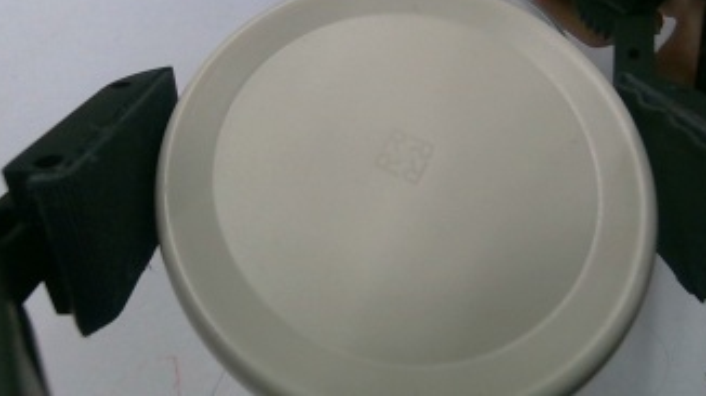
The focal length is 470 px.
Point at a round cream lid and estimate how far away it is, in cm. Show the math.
Position in the image: (408, 178)
Opposite edges: (159, 187), (650, 187)
Span in the image = 650 − 159 = 491 px
Real span ≈ 7.4 cm
Distance = focal length × real span / span in the image = 470 × 7.4 / 491 = 7.1 cm
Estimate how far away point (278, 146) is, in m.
0.075
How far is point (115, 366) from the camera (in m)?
0.214
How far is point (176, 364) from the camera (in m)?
0.214
